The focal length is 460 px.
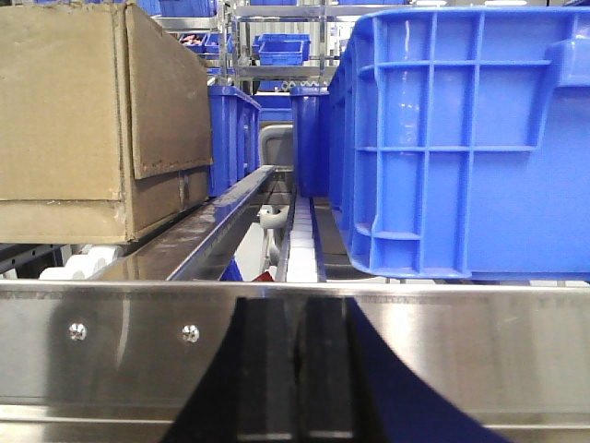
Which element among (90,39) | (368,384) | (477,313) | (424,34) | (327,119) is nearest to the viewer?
(368,384)

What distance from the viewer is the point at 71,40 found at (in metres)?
0.35

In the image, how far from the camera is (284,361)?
3.43 inches

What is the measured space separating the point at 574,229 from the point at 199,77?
455 millimetres

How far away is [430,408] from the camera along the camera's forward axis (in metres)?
0.07

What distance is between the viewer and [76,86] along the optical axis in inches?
13.91

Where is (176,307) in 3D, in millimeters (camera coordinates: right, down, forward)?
(-65, 55, 251)

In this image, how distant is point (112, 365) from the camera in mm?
240

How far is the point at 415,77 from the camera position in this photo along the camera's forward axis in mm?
269

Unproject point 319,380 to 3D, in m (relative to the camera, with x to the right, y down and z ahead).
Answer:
(0.004, 0.032, 0.083)

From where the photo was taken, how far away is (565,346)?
22.6 cm

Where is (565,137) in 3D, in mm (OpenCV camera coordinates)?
(160, -41, 274)

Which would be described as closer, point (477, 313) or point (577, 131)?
point (477, 313)

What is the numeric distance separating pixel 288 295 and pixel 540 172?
16.9 centimetres

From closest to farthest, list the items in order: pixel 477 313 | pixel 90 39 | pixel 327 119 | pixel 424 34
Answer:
pixel 477 313 < pixel 424 34 < pixel 90 39 < pixel 327 119

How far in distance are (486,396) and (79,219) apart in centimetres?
31.6

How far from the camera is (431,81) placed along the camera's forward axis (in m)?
0.27

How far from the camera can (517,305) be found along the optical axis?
224 millimetres

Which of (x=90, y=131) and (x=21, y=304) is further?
(x=90, y=131)

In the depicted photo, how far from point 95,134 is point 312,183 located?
0.42 m

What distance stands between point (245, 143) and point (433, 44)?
23.73 inches

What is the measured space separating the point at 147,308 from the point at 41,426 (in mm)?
88

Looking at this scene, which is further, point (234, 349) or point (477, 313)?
point (477, 313)
